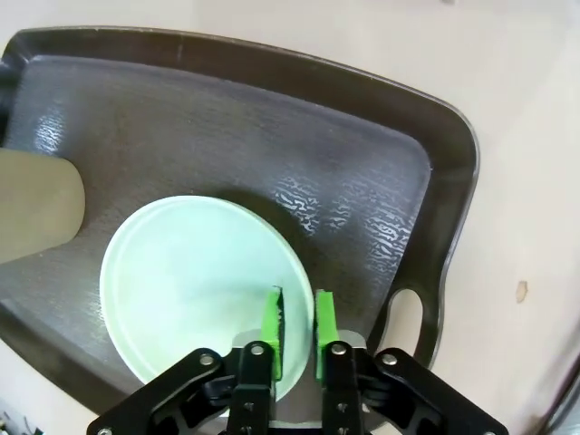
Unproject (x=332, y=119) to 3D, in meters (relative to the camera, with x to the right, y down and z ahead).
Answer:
(0.022, -0.061, 0.183)

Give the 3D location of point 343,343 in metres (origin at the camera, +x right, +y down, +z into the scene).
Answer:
(0.019, 0.045, 0.116)

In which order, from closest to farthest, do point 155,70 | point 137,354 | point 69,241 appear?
point 137,354
point 155,70
point 69,241

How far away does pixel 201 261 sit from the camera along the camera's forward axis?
173 millimetres

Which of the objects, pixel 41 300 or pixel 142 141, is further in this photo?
pixel 41 300

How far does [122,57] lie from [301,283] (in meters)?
0.20

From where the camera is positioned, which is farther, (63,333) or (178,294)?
(63,333)

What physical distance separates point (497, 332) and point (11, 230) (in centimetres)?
31.4

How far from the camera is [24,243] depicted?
0.499 feet

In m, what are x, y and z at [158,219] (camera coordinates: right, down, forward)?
(-0.071, -0.002, 0.161)

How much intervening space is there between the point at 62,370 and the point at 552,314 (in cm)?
39.9

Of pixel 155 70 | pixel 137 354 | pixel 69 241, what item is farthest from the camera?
pixel 69 241

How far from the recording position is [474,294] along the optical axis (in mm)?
188

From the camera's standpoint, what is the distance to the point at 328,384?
0.314 ft

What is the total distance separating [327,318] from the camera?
0.13 meters

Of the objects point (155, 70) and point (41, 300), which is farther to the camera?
point (41, 300)

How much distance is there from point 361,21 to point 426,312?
0.18 m

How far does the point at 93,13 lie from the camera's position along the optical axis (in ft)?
0.65

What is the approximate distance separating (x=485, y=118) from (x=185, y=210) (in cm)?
18.5

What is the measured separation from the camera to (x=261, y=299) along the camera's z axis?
0.577 ft

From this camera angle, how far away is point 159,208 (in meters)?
0.16

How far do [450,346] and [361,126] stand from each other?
15.4cm

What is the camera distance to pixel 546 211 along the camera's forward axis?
6.89 inches
